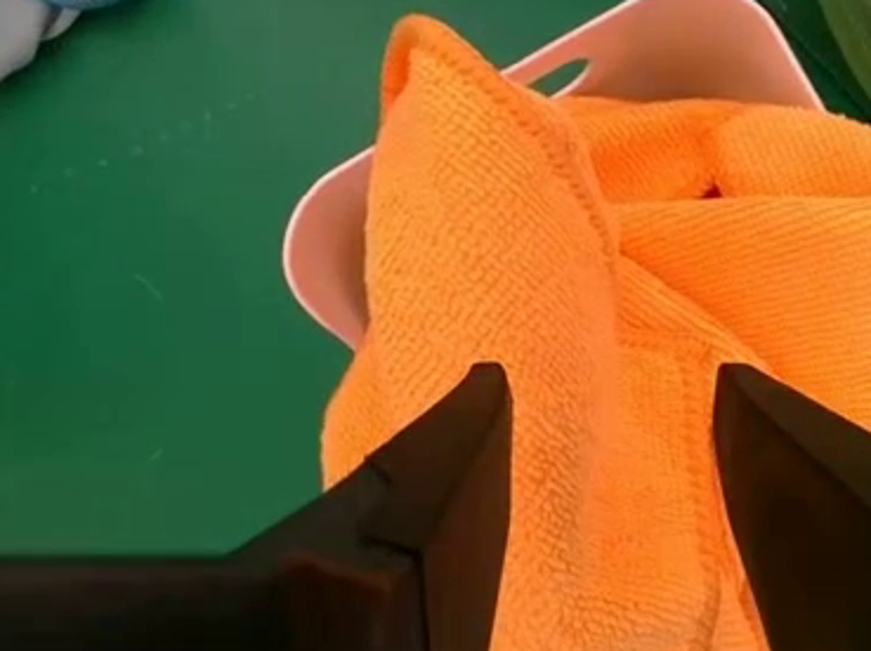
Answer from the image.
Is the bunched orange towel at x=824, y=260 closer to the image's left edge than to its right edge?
No.

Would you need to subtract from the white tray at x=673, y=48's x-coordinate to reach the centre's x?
Yes.

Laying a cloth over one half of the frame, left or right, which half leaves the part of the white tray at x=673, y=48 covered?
Right.

